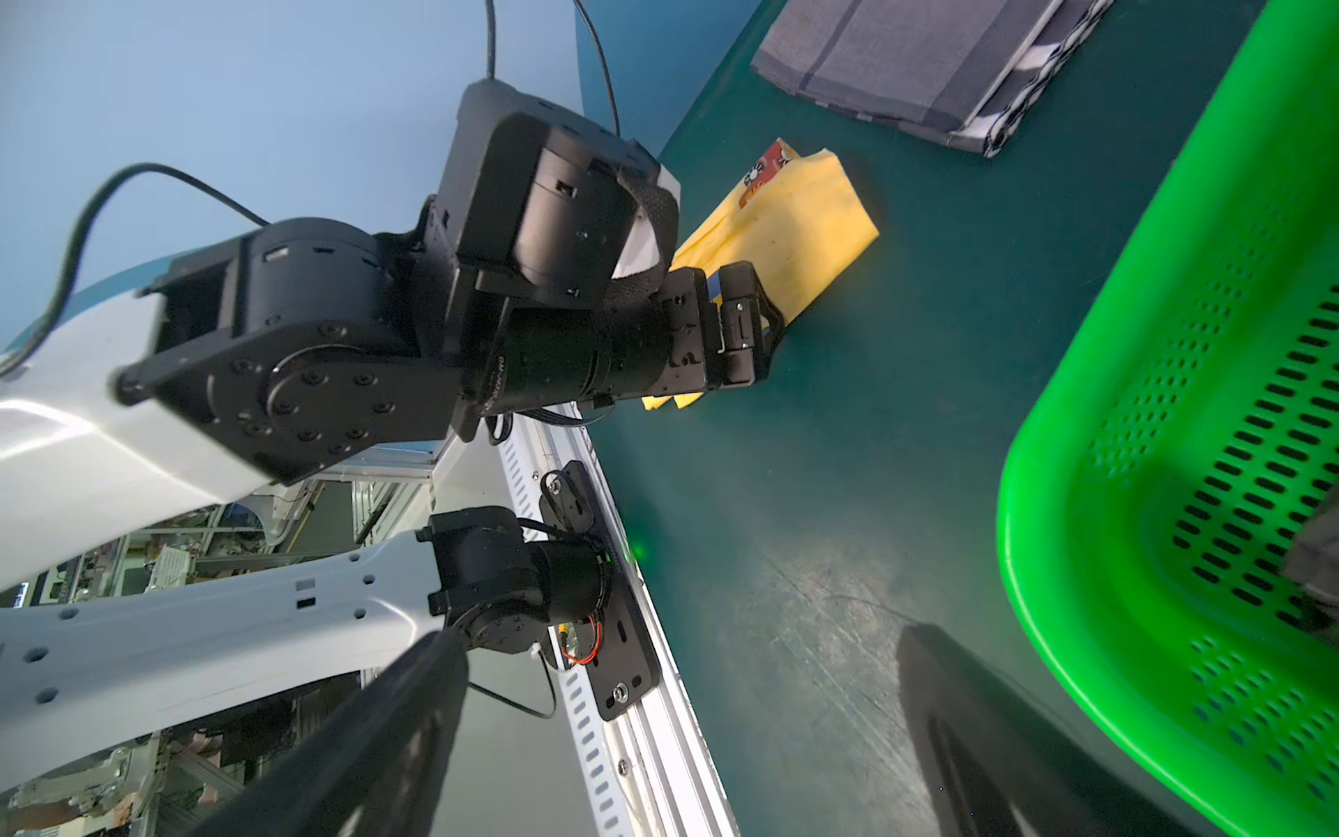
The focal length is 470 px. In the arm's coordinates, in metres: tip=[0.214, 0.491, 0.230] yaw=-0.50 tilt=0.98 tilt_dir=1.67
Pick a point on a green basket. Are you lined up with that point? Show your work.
Green basket: pixel (1174, 466)
Where the gripper would land, going straight down: (928, 603)
Offset right in the image ≈ 0.104 m
Offset up in the image ≈ 0.057 m
Image right, in the arm's axes = (cos(yaw), sin(yaw)) = (cos(-0.50), sin(-0.50)) = (0.878, -0.479)
Image up, in the arm's axes = (-sin(yaw), cos(yaw)) = (0.479, 0.878)
Move = offset right × image right + offset up × image up = 0.104 × (0.878, -0.479) + 0.057 × (0.479, 0.878) = (0.119, 0.000) m
Goal = tip + move = (0.214, 0.491) + (0.119, 0.000) = (0.333, 0.491) m
Length of the move = √(0.119² + 0.000²) = 0.119 m
Lined up (within 0.02 m)? 0.119 ≥ 0.02, so no
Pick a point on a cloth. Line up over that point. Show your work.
Cloth: pixel (792, 222)
Where the gripper would land, going straight down: (928, 603)
Offset right in the image ≈ -0.046 m
Offset up in the image ≈ 0.228 m
Image right, in the arm's axes = (cos(yaw), sin(yaw)) = (cos(-0.50), sin(-0.50)) = (0.878, -0.479)
Image up, in the arm's axes = (-sin(yaw), cos(yaw)) = (0.479, 0.878)
Move = offset right × image right + offset up × image up = -0.046 × (0.878, -0.479) + 0.228 × (0.479, 0.878) = (0.069, 0.222) m
Goal = tip + move = (0.214, 0.491) + (0.069, 0.222) = (0.283, 0.713) m
Length of the move = √(0.069² + 0.222²) = 0.232 m
Already lined up (within 0.02 m)? 0.232 ≥ 0.02, so no
